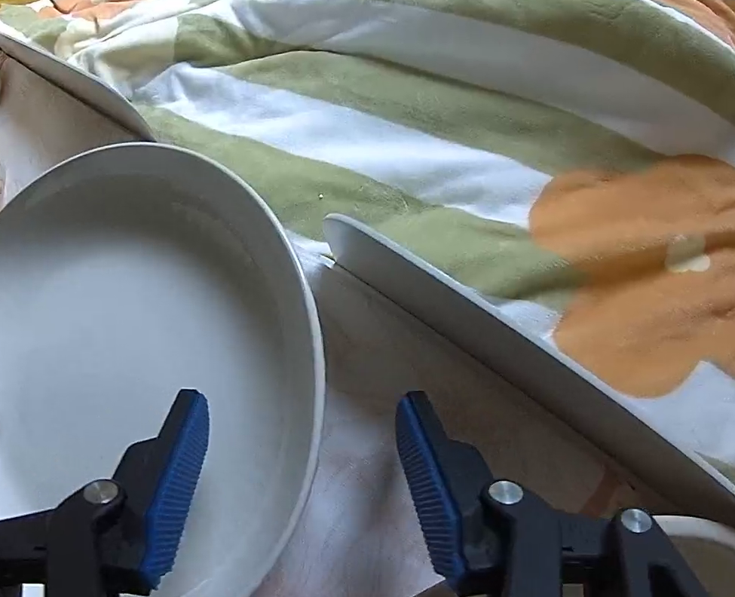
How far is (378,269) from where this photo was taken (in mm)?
130

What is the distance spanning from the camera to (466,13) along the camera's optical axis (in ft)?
1.144

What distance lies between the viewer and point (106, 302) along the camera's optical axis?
0.149 m

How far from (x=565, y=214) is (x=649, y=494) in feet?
0.881

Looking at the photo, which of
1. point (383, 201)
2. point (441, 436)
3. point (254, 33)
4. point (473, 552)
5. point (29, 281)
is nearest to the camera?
point (473, 552)

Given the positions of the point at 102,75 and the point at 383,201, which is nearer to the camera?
the point at 383,201

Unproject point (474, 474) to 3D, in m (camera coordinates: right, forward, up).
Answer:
(0.022, 0.087, -0.035)

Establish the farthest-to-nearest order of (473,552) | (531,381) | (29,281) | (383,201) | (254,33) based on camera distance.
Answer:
(254,33) → (383,201) → (29,281) → (531,381) → (473,552)

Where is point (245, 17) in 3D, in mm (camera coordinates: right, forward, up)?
(-123, 422, 305)

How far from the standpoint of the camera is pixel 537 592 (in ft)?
0.186

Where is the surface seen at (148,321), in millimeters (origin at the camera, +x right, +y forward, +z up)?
(-75, 146, -8)

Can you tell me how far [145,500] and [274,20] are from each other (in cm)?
47.6

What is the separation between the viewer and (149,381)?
5.59 inches

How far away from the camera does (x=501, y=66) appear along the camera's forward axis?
362 mm

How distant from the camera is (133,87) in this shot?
440 mm

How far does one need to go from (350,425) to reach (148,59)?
49.3 centimetres

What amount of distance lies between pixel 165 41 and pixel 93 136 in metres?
0.335

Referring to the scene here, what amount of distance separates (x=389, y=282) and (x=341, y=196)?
0.250 metres

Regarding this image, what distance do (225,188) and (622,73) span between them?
0.374m

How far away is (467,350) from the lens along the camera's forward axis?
13.1 cm

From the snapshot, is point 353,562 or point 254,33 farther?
point 254,33

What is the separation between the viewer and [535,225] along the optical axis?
13.44 inches

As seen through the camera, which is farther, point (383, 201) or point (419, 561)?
point (383, 201)
